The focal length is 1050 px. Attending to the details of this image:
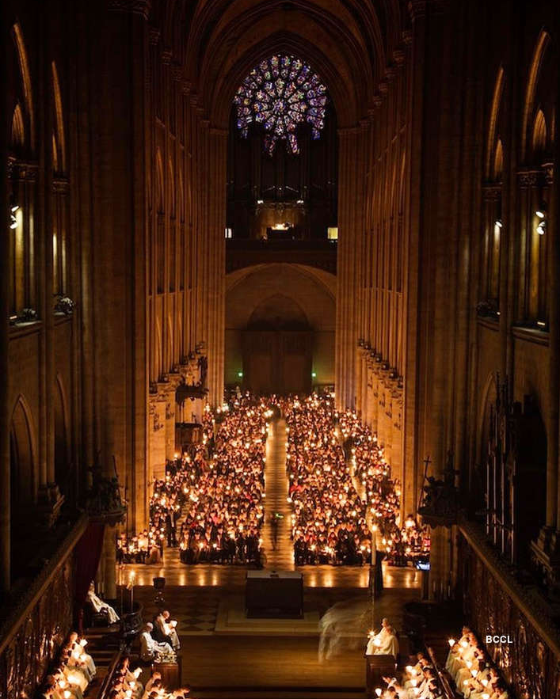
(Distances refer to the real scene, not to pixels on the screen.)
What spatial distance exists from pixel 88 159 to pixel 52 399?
672 cm

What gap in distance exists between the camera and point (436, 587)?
2484 cm

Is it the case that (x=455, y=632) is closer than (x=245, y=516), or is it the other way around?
(x=455, y=632)

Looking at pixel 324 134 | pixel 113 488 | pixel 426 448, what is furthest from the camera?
pixel 324 134

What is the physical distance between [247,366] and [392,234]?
898 inches

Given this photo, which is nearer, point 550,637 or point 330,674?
point 550,637

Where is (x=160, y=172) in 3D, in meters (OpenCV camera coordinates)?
(-4.24, -6.28, 36.99)

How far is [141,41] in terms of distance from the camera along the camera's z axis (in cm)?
2937

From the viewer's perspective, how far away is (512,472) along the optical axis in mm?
18783

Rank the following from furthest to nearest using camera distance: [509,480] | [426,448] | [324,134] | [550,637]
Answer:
[324,134]
[426,448]
[509,480]
[550,637]

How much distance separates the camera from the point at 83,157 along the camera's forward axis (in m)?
24.3

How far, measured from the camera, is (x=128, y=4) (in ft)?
95.3

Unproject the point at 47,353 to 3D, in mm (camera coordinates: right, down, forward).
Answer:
(-4453, 76, 20021)

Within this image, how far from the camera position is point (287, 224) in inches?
2381

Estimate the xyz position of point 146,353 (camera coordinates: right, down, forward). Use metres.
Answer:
(-3.94, 0.12, 30.97)

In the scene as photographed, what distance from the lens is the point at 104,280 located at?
25596 mm

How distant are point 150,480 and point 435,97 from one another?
46.6 ft

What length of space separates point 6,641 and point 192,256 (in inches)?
1345

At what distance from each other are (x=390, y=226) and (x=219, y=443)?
1162 centimetres

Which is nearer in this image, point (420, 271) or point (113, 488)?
point (113, 488)

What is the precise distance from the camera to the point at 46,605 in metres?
18.4

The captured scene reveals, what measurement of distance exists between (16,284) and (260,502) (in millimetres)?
17074

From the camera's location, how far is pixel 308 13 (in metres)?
52.1
